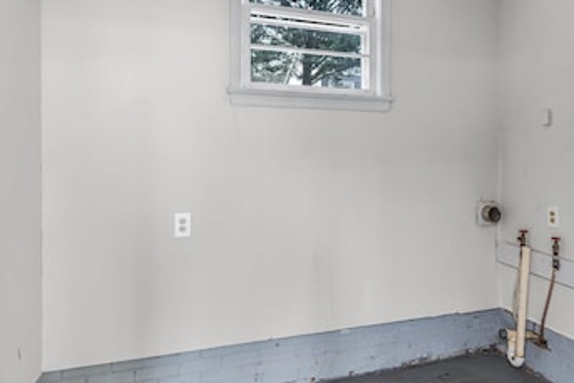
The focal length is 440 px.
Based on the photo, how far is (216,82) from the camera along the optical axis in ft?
7.57

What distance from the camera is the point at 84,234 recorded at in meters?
2.24

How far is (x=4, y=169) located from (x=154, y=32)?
902 millimetres

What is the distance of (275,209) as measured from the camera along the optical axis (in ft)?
8.00

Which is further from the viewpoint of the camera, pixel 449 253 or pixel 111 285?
pixel 449 253

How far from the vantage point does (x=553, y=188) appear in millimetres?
2325

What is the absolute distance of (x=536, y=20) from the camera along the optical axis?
7.76ft

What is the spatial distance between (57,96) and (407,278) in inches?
82.1

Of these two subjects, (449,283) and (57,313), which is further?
(449,283)

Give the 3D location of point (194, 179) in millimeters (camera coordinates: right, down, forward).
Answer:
(-448, -70, 2331)

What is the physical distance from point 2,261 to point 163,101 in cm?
93

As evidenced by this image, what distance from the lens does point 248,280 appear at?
2.43 metres

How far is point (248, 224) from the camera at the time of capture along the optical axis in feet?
7.91

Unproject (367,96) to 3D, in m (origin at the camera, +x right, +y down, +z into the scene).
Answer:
(0.47, -0.56, 2.47)

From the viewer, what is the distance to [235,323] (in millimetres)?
2434

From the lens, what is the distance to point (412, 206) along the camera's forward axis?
263 centimetres

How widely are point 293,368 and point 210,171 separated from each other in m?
1.18

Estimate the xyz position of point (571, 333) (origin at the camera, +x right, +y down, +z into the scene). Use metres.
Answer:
(1.54, 0.77, 2.27)

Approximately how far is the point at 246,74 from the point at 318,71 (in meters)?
0.41

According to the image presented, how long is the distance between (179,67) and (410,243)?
5.38 ft
